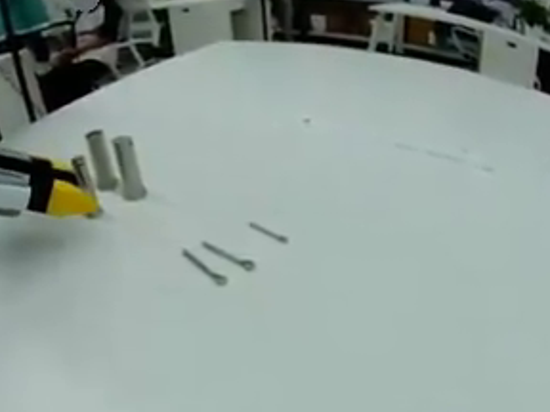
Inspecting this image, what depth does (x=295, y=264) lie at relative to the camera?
1.012ft

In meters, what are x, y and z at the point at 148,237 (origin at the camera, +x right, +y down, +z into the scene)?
(-0.109, 0.026, 0.338)

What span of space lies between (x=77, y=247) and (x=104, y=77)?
2.359 meters

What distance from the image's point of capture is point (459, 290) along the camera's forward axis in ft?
0.934

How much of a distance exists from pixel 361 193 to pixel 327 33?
526.2 centimetres

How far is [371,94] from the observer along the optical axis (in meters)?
0.680

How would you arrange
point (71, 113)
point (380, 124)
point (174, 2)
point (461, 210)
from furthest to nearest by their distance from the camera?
point (174, 2) → point (71, 113) → point (380, 124) → point (461, 210)

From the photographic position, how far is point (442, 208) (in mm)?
379

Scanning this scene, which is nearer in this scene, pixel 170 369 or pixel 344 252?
pixel 170 369

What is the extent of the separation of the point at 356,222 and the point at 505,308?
0.149 meters

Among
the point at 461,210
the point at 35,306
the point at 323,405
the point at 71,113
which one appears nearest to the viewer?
the point at 323,405

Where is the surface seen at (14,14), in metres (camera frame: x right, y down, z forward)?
(-1.142, -0.971, 1.475)

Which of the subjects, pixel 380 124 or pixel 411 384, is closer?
pixel 411 384

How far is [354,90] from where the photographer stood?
69.5cm

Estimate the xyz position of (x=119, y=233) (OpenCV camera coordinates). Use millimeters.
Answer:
(-138, 23, 343)

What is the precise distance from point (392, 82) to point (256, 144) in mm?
401

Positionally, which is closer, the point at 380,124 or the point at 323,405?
the point at 323,405

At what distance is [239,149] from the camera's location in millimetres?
485

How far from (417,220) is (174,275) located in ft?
0.726

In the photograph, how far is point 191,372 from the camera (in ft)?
0.732

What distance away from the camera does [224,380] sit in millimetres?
220

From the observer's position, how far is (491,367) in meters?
0.225

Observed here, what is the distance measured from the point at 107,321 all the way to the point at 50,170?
161mm
